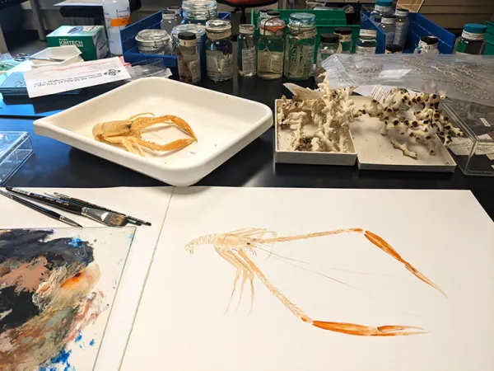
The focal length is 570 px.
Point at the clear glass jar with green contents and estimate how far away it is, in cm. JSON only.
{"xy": [300, 46], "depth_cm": 126.7}
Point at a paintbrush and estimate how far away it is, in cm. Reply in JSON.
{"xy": [76, 208], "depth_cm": 90.2}
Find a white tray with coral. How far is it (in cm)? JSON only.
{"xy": [391, 155], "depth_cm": 102.4}
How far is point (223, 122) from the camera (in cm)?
112.2
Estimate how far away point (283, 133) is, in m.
1.088
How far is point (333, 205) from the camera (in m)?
0.926
